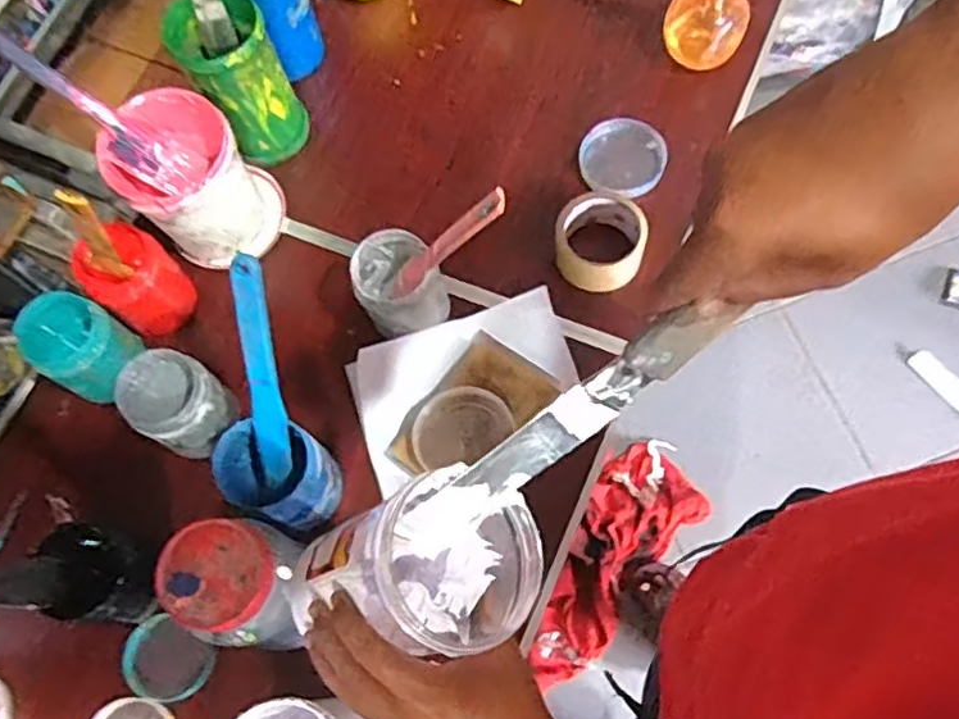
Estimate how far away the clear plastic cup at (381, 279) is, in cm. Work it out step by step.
Edge pixels: (381, 230), (415, 332)
Actual span ≈ 10.8 cm
Apparent span = √((415 − 381)² + (332 − 230)²) = 108 px
Focal length ≈ 740 px
Distance = focal length × actual span / apparent span = 740 × 10.8 / 108 = 74.0 cm
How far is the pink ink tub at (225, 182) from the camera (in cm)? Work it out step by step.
Edge pixels: (121, 106), (268, 253)
Actual span ≈ 21.6 cm
Apparent span = √((268 − 121)² + (253 − 106)²) = 208 px
Distance = focal length × actual span / apparent span = 740 × 21.6 / 208 = 76.8 cm
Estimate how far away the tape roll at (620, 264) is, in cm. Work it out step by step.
Edge pixels: (601, 193), (601, 294)
Actual span ≈ 10.6 cm
Apparent span = 294 − 193 = 101 px
Distance = focal length × actual span / apparent span = 740 × 10.6 / 101 = 77.7 cm
